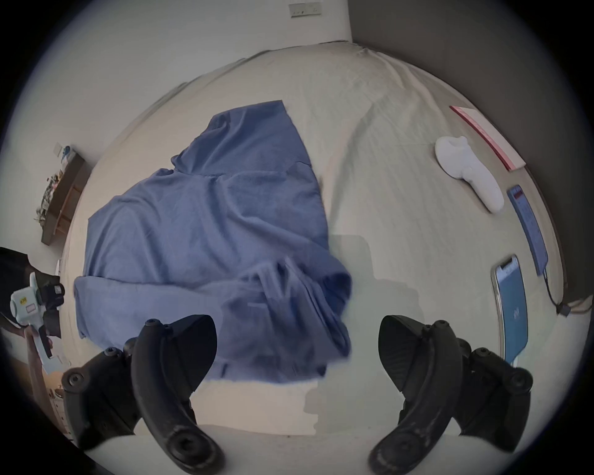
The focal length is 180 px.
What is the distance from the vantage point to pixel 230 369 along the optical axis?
0.438 ft

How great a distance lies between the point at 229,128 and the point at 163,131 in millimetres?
349

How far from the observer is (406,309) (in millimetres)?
132

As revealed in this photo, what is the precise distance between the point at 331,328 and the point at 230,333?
11.4 centimetres

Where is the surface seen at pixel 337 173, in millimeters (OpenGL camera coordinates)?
(47, 76, -195)

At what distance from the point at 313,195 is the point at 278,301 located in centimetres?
11.5

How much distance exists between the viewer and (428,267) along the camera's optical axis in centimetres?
14.2

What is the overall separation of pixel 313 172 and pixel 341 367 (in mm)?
210

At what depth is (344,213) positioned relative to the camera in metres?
0.176

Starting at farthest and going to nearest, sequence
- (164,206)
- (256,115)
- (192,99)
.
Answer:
(192,99), (256,115), (164,206)

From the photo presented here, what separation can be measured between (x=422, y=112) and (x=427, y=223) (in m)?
0.267

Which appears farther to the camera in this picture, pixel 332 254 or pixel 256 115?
pixel 256 115

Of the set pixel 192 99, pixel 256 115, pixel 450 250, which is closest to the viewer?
pixel 450 250

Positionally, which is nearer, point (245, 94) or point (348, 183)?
point (348, 183)

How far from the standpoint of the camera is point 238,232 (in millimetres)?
182

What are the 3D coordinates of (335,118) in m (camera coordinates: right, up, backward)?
(0.062, 0.193, -0.238)

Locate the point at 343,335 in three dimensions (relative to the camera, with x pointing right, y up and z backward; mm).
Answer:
(40, -85, -134)

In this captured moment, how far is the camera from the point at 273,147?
0.745 feet

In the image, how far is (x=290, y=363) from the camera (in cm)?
13.0

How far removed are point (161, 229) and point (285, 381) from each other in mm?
249

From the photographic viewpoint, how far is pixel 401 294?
13.9 cm

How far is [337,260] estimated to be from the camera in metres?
0.158
